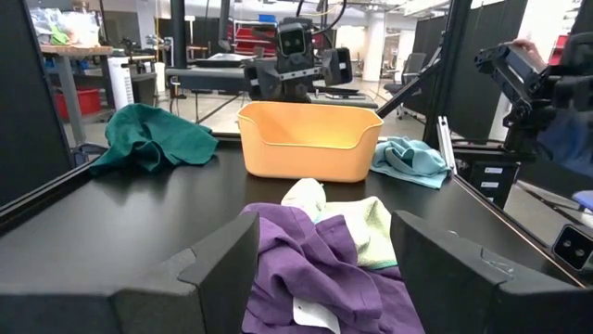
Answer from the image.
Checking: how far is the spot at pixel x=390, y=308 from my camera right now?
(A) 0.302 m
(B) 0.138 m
A
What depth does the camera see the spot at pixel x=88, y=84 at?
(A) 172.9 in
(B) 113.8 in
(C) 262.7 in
B
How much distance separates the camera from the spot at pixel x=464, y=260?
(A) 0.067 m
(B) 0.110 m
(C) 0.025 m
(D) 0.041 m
A
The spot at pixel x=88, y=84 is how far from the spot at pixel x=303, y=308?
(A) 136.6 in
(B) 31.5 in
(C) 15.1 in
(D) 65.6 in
A
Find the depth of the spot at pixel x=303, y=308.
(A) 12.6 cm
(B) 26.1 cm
B
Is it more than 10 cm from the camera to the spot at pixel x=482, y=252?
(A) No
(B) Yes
A
